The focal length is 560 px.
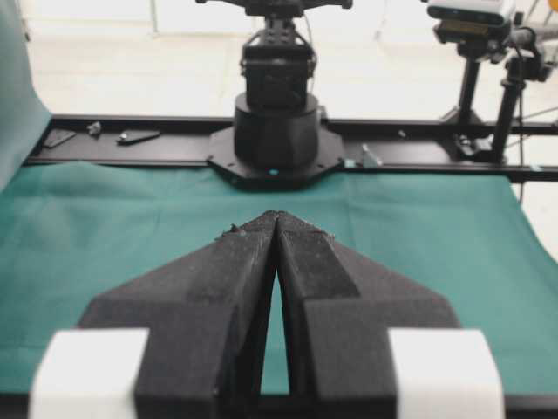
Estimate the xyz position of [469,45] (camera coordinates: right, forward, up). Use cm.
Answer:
(24.0, 66.3, 19.1)

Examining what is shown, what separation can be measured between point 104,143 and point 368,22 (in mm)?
3062

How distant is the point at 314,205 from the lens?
26.70 inches

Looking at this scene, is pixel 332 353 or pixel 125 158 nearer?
pixel 332 353

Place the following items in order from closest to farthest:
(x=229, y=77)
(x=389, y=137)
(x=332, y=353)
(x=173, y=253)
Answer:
(x=332, y=353)
(x=173, y=253)
(x=389, y=137)
(x=229, y=77)

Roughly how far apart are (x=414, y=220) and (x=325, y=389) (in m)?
0.62

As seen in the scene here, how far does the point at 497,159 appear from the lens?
31.28 inches

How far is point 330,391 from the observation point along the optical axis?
0.169ft

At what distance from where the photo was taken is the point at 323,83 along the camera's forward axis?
290.3cm

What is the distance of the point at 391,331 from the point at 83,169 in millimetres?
717

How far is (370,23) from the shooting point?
11.630 feet

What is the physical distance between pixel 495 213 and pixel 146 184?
43.5cm

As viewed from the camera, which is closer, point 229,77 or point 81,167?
point 81,167

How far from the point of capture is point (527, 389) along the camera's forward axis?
1.487ft

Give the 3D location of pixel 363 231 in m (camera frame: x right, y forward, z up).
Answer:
(0.107, 0.632, -0.030)

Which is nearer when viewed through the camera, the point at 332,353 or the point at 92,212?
the point at 332,353

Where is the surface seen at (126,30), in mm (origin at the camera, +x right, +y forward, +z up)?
(-913, 3556, 1127)

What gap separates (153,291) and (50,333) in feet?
1.56

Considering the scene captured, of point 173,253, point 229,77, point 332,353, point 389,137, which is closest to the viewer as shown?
point 332,353

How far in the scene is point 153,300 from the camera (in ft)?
0.20

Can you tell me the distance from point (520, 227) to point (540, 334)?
0.566 feet

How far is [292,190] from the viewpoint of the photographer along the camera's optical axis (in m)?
0.71

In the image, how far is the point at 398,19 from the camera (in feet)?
11.55
